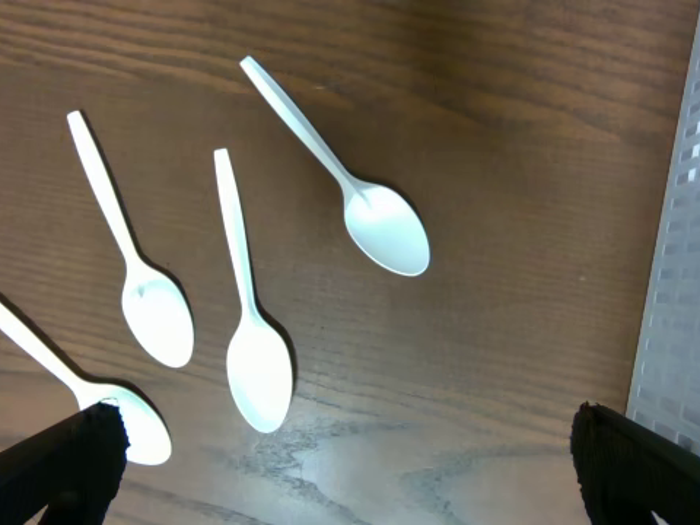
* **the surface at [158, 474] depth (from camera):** 0.281 meters
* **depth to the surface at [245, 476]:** 0.280 meters
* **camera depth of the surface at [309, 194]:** 0.284 meters
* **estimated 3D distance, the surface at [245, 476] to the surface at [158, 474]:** 0.053 meters
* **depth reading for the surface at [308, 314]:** 0.282 meters
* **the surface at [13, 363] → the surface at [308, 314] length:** 0.184 meters
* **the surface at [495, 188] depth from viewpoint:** 0.282 meters
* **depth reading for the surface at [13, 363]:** 0.285 meters
